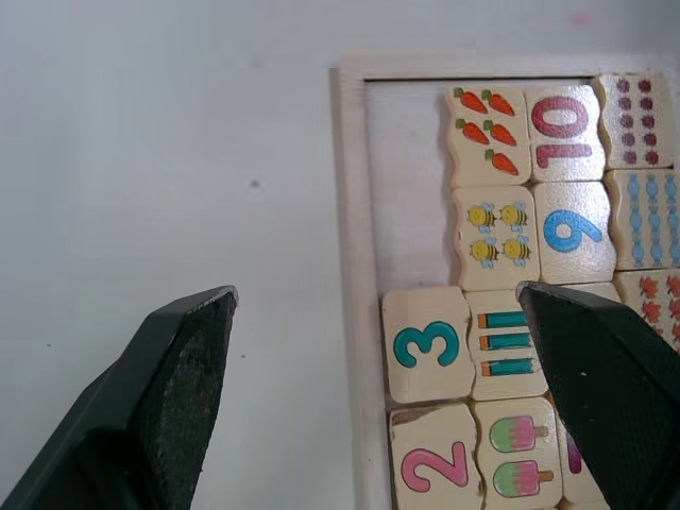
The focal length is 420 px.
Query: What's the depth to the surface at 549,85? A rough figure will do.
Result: Approx. 6 in
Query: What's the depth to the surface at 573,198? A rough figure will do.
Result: Approx. 6 in
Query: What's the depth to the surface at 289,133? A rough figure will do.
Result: Approx. 6 in
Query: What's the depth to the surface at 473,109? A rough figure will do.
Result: Approx. 6 in
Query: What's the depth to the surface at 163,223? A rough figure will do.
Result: Approx. 5 in
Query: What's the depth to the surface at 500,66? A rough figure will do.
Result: Approx. 6 in
